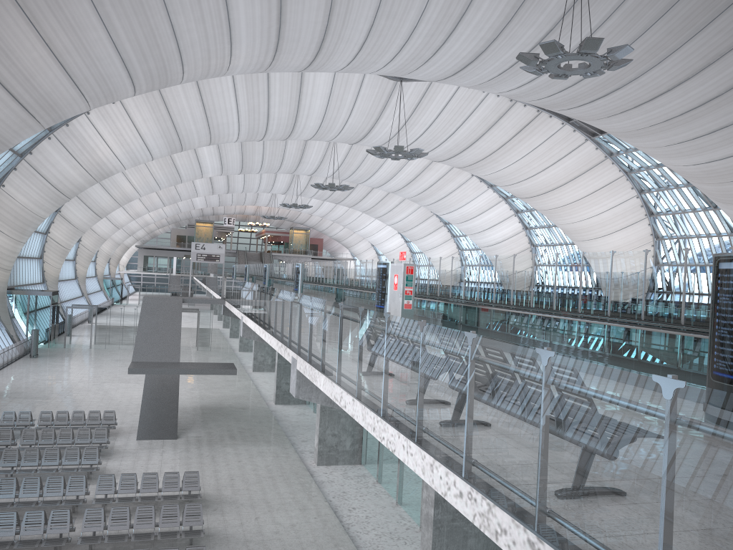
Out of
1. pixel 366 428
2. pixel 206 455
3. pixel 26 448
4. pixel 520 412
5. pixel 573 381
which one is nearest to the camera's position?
pixel 573 381

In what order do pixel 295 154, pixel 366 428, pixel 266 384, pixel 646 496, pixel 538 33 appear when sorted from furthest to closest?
1. pixel 295 154
2. pixel 266 384
3. pixel 538 33
4. pixel 366 428
5. pixel 646 496

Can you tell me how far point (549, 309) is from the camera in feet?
48.4

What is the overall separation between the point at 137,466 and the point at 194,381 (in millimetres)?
15749

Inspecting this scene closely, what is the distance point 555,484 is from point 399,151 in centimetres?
3666

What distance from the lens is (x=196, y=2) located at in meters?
23.2

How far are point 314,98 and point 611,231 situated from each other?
26.9m

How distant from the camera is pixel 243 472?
20117mm

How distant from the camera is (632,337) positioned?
980 cm

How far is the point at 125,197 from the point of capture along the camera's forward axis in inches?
2366

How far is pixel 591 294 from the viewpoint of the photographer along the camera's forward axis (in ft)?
43.5

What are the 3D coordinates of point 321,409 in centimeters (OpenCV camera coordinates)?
(-152, 458, 2153)

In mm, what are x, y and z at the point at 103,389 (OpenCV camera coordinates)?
(-13289, 5768, 32068)

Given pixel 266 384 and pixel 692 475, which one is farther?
pixel 266 384

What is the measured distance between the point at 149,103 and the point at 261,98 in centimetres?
693

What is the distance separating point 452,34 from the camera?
91.5 feet

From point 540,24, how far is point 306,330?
2230 cm

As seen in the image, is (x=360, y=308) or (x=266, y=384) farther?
(x=266, y=384)

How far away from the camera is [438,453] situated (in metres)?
5.02

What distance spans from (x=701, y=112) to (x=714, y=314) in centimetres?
2963

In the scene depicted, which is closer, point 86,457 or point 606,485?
point 606,485

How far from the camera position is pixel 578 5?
86.7 ft

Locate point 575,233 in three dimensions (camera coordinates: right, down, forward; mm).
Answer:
(18094, -3557, 54859)
